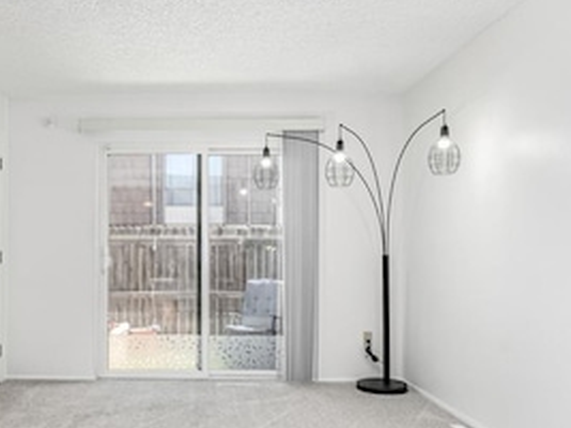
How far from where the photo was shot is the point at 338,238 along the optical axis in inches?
227

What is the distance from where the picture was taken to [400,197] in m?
5.77

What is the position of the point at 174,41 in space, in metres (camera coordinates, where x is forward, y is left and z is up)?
(4.27, 0.71, 1.06)

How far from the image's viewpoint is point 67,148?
5533 millimetres

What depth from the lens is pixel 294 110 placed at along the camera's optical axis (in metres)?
5.79

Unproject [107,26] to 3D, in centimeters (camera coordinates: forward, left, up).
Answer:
(395, 105, 109)

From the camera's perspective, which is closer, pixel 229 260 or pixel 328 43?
pixel 328 43

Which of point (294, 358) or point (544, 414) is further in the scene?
point (294, 358)

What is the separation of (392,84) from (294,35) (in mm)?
1497

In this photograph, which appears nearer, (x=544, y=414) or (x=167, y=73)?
(x=544, y=414)

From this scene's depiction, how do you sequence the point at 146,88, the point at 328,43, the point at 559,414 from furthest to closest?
the point at 146,88, the point at 328,43, the point at 559,414

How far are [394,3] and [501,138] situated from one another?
966mm

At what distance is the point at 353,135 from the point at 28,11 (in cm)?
291

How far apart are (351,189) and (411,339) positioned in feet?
4.30

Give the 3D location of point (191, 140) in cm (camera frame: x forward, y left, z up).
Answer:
(571, 81, 61)

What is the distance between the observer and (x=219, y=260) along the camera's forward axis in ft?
18.8

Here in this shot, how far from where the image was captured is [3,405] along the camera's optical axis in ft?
14.3

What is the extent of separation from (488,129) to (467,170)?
1.18ft

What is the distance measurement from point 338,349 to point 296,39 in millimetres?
2613

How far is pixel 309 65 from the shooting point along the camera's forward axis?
491 cm

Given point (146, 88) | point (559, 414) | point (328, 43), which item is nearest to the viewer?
point (559, 414)

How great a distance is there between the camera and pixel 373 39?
174 inches

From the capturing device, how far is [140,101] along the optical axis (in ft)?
18.4
